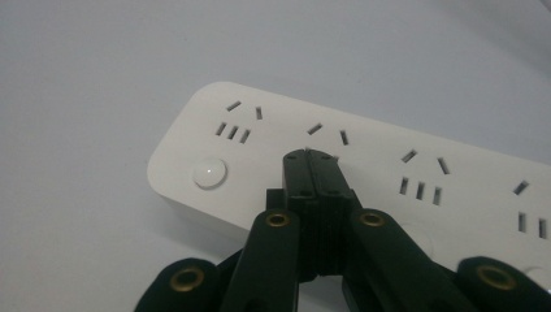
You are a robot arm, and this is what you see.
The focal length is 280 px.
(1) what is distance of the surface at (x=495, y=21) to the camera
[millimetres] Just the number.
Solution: 204
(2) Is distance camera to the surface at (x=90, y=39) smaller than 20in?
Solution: yes
